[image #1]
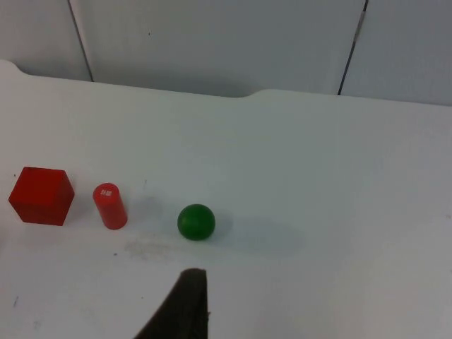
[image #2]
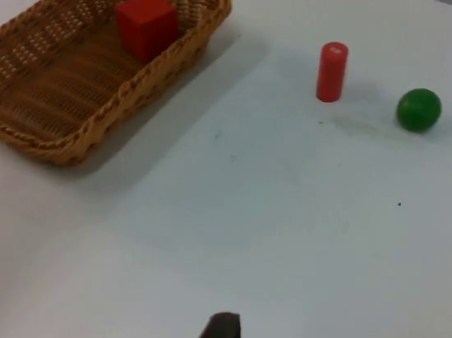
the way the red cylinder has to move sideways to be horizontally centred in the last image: left.
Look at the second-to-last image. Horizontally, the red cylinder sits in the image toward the left.
